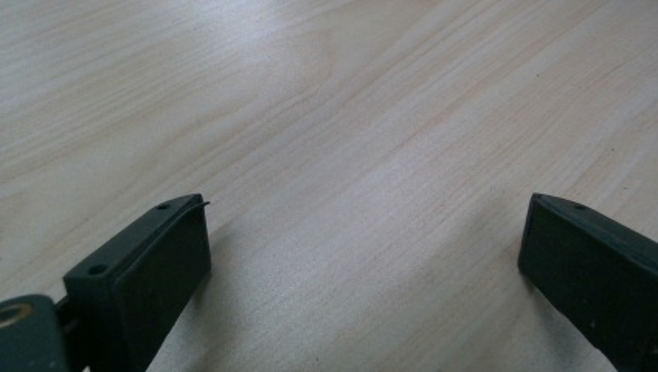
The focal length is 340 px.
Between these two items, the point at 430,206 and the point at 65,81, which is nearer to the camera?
the point at 430,206

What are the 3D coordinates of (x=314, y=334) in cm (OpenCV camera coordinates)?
(-0.4, 4.2, 9.4)

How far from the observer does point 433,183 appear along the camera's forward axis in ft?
0.381

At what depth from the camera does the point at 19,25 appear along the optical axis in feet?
0.500

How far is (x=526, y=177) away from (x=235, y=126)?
0.107 m

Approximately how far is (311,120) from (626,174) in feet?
0.372

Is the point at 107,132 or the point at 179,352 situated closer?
the point at 179,352

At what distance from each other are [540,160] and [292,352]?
106mm

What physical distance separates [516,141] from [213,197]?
0.110m

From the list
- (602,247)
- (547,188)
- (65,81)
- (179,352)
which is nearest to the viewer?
(602,247)

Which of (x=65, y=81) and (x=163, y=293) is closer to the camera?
(x=163, y=293)

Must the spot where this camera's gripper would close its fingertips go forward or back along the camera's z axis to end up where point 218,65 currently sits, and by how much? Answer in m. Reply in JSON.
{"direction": "forward", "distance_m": 0.028}

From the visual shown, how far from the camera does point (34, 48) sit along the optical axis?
14.6cm

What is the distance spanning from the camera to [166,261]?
7.1 centimetres

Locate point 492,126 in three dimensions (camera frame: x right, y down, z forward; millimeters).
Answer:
(62, -23, 127)

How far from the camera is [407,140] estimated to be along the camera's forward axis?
4.90 inches

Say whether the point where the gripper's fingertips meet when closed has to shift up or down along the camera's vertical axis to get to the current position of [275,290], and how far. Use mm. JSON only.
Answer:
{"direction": "down", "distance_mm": 24}

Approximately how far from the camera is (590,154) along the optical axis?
121mm

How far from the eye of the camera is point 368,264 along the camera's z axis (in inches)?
4.07

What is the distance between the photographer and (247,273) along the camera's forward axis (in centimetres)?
10.2

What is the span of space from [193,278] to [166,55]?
0.108 metres

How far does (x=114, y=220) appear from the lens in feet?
0.361

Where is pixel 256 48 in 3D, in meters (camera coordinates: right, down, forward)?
(-0.031, -0.060, 0.146)

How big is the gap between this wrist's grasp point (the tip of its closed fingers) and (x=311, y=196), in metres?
0.016

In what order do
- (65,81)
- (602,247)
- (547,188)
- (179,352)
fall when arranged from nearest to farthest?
1. (602,247)
2. (179,352)
3. (547,188)
4. (65,81)

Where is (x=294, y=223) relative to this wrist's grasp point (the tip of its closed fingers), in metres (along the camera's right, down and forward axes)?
(-0.021, 0.005, -0.004)

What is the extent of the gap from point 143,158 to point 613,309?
138 mm
